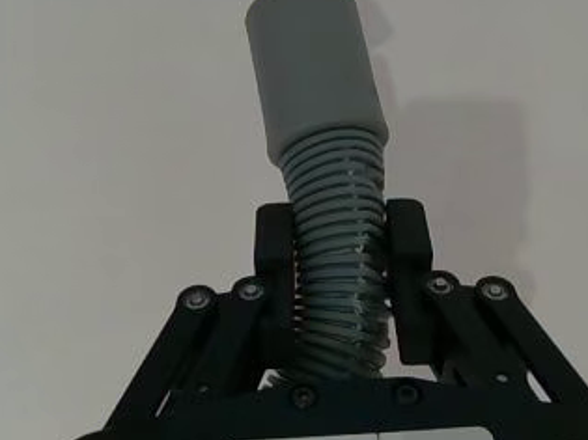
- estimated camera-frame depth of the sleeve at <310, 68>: 7 in
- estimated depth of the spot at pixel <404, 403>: 5 in
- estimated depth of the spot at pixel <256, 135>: 11 in
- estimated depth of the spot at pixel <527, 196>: 11 in
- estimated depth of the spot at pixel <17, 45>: 12 in
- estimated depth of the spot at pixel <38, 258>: 11 in
